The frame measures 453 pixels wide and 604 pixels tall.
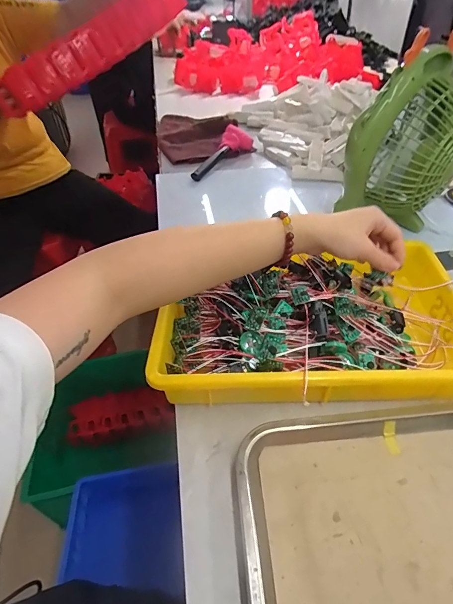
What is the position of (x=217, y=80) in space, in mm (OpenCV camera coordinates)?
(-29, -808, 1380)

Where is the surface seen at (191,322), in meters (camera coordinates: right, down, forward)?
(-0.041, 0.026, 0.436)

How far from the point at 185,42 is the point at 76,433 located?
5.963 feet

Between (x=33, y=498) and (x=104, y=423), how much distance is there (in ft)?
1.024

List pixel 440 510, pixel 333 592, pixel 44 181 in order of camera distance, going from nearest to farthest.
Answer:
pixel 333 592, pixel 440 510, pixel 44 181

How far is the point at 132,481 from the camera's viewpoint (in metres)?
0.764

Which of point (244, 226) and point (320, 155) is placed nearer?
point (244, 226)

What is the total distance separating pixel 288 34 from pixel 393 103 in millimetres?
1420

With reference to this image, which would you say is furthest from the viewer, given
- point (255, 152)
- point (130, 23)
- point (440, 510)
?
point (255, 152)

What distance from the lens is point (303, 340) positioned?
15.73 inches

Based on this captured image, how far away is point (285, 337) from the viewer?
1.306 ft

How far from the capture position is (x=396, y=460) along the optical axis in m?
0.339

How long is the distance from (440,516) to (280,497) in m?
0.142

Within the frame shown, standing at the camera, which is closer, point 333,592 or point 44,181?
point 333,592

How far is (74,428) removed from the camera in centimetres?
112.6

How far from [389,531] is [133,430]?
3.152 ft

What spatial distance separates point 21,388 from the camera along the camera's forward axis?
23.9 cm

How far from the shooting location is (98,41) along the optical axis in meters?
0.812

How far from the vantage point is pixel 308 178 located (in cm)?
80.6

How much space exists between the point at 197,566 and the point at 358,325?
28.9 centimetres

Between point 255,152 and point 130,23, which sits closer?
point 130,23

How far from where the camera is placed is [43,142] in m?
1.094

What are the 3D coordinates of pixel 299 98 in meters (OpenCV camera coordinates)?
(0.211, -0.578, 1.054)
